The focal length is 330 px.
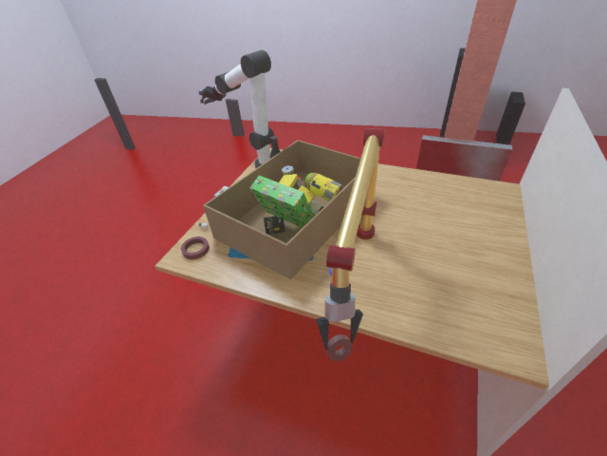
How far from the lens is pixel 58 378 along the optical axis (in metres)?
1.622

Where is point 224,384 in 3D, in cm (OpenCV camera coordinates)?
(-37.1, 73.1, 155.6)

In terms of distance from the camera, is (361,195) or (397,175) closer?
(361,195)

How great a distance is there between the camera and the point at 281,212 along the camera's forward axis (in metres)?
1.255

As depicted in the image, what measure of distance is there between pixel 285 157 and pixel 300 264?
59.7 cm

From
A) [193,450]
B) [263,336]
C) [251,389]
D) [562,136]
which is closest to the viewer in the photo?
[562,136]

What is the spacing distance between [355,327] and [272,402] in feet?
2.786

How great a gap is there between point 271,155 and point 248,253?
1.711 feet

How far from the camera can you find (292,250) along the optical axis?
110.5 centimetres

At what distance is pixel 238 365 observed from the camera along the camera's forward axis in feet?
5.317

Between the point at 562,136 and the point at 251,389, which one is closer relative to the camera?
the point at 562,136

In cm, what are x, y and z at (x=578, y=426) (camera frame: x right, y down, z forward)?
(111.5, 80.3, 134.8)

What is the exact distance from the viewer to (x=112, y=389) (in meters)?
1.565

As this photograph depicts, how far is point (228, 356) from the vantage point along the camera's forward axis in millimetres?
1657

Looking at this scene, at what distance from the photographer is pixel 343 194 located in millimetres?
1285

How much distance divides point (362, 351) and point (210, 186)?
6.094 ft

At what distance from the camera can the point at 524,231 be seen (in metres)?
1.290
